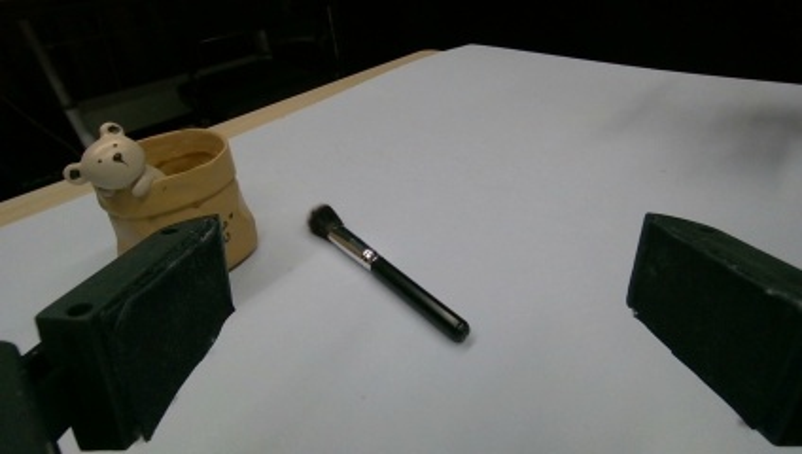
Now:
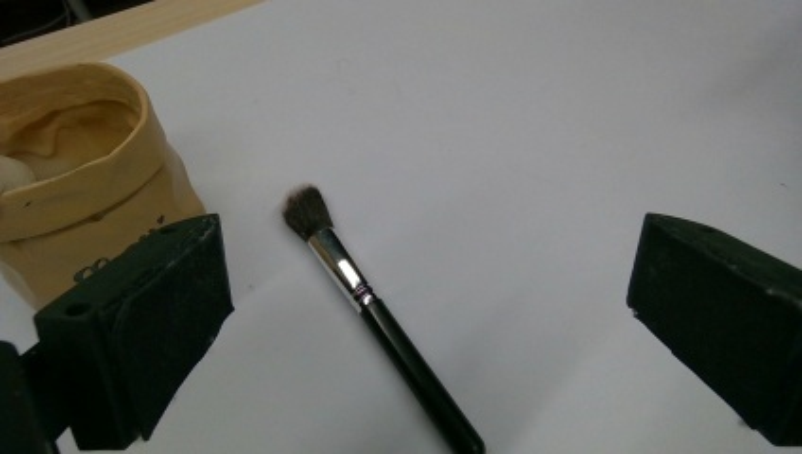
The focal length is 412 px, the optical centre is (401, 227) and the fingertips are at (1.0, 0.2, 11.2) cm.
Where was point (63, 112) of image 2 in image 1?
[166, 163]
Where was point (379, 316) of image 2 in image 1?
[385, 268]
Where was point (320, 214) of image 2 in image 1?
[335, 219]
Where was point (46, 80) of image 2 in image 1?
[161, 141]
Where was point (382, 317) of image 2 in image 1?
[386, 266]
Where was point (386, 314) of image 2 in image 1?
[390, 265]
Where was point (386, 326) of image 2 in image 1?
[390, 271]
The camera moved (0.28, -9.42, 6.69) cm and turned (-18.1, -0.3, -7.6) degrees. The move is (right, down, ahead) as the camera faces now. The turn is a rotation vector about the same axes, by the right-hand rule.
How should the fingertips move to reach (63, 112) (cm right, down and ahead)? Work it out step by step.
Match in image 1: (166, 163)
Lens distortion: small
With the camera's turn undone = (166, 163) rotated by (18.1, 0.3, 7.6) degrees = (161, -18)
Shift in y = -18 - 112 = -130 px
Pixels from centre = -18 - 227 = -245 px
Depth = (focal length * move down - pixels from centre * move ahead) / shift = (412 * (-9.42) - (-245) * 6.69) / (-130) = (-3881.04 - (-1639.05)) / (-130) = -2241.99 / (-130) = 17.2 cm
Right of the camera ~ -14.3 cm
Down from the camera ~ -4.9 cm
From the fingertips = (right, down, depth) - fingertips = (-14.3, -4.9, 17.2) - (1.0, 0.2, 11.2) = (-15.3, -5.1, 6.0) cm
Between the fingers? no
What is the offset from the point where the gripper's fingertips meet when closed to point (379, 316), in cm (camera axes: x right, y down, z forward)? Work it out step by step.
Match in image 1: (385, 268)
Lens distortion: small
With the camera's turn undone = (385, 268) rotated by (18.1, 0.3, 7.6) degrees = (390, 134)
Shift in y = 134 - 316 = -182 px
Pixels from centre = 134 - 227 = -93 px
Depth = (focal length * move down - pixels from centre * move ahead) / shift = (412 * (-9.42) - (-93) * 6.69) / (-182) = (-3881.04 - (-622.17)) / (-182) = -3258.87 / (-182) = 17.9 cm
Right of the camera = (x - centre x) * depth / focal length = (379 - 401) * 17.9 / 412 = -1.0 cm
Down from the camera = (y - centre y) * depth / focal length = (316 - 227) * 17.9 / 412 = 3.9 cm
From the fingertips = (right, down, depth) - fingertips = (-1.0, 3.9, 17.9) - (1.0, 0.2, 11.2) = (-2.0, 3.7, 6.7) cm
Between the fingers? no
